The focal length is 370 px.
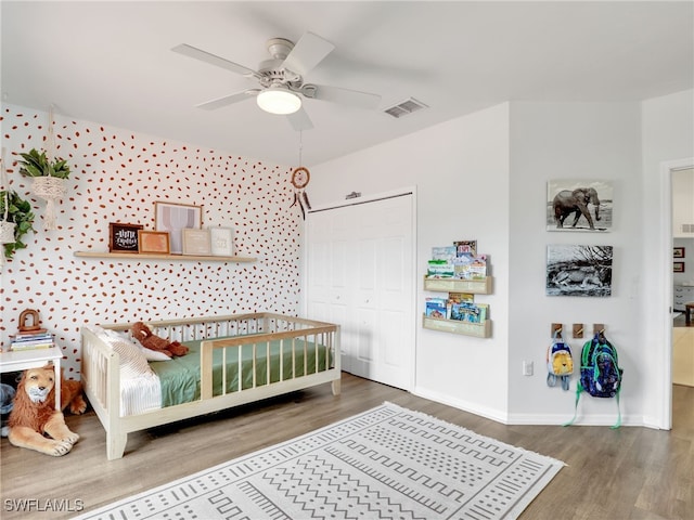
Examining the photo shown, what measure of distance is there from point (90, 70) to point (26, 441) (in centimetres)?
246

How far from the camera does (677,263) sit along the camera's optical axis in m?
7.36

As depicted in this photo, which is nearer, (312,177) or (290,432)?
(290,432)

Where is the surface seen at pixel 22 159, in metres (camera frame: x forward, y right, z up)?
(3.09, -2.68, 0.83)

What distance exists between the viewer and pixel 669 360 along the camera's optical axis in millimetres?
2787

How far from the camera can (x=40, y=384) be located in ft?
8.37

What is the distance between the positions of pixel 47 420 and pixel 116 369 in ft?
2.64

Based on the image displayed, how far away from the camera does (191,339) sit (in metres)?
3.95

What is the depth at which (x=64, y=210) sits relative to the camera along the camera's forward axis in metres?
3.26

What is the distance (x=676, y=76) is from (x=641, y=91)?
235mm

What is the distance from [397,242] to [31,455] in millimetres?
3237

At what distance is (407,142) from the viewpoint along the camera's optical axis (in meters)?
3.71

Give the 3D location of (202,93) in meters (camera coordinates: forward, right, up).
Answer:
(2.80, -1.08, 1.24)

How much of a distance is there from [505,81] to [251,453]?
307 centimetres

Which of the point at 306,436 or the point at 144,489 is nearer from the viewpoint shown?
the point at 144,489

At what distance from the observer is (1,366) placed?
2512 millimetres

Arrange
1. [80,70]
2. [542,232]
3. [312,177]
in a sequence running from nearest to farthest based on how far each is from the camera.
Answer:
1. [80,70]
2. [542,232]
3. [312,177]

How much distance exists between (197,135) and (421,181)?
7.35 ft

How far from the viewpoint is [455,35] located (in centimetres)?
209

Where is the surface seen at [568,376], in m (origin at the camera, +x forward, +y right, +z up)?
(2.91, 1.73, -0.91)

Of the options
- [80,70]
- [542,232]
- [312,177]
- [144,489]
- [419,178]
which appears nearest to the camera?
[144,489]

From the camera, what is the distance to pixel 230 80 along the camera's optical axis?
261 centimetres

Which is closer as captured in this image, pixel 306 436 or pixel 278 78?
pixel 278 78
